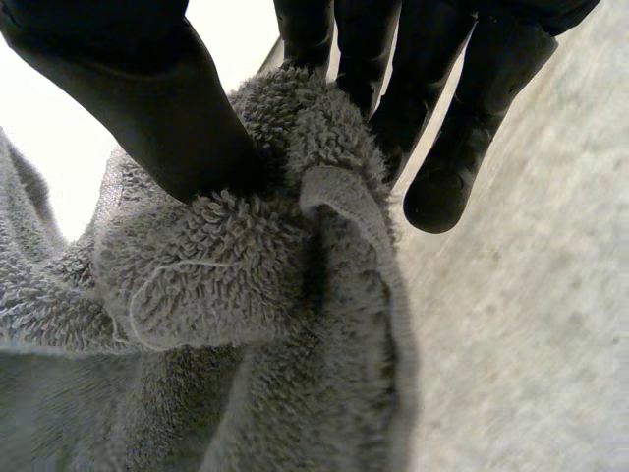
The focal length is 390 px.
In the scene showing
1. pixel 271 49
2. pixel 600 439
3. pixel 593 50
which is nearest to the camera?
pixel 600 439

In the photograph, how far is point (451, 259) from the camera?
60.6cm

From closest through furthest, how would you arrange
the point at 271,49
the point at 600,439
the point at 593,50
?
the point at 600,439
the point at 593,50
the point at 271,49

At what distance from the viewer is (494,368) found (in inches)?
21.39

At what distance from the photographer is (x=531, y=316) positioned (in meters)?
0.536

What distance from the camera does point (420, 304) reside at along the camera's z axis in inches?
24.15

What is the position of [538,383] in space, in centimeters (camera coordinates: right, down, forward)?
(30.5, 20.3, 51.5)

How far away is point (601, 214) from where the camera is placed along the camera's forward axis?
1.714 ft

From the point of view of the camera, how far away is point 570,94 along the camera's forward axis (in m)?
0.575

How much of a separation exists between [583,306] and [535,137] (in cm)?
25.6

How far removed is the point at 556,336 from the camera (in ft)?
1.695

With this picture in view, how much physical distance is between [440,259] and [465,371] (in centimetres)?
16.9

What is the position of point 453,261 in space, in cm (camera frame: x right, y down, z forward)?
(22.2, 4.4, 60.4)

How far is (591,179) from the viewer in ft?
1.763

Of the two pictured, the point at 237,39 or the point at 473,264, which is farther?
the point at 237,39

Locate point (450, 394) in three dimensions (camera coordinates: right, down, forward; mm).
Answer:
(204, 237, 563)

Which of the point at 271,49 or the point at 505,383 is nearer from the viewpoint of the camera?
the point at 505,383

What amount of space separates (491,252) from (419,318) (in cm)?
14.9

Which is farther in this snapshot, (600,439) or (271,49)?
(271,49)

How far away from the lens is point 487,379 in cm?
54.5

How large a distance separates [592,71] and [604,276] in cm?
30.6

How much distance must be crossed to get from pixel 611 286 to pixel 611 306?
0.025 meters

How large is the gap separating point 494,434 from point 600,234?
1.008ft
